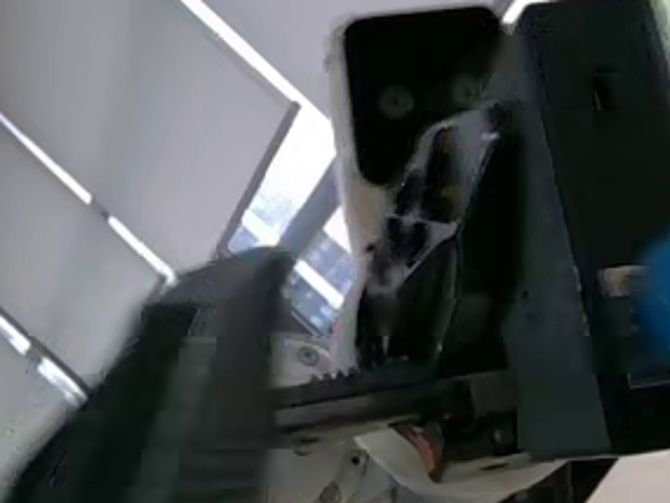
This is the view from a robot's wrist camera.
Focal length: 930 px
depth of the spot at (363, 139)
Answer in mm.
224
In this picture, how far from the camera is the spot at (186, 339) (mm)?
81
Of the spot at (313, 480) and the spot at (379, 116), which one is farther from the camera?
spot at (313, 480)
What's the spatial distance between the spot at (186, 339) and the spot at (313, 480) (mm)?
192
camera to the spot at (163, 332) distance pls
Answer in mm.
82
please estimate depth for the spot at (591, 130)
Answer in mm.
117
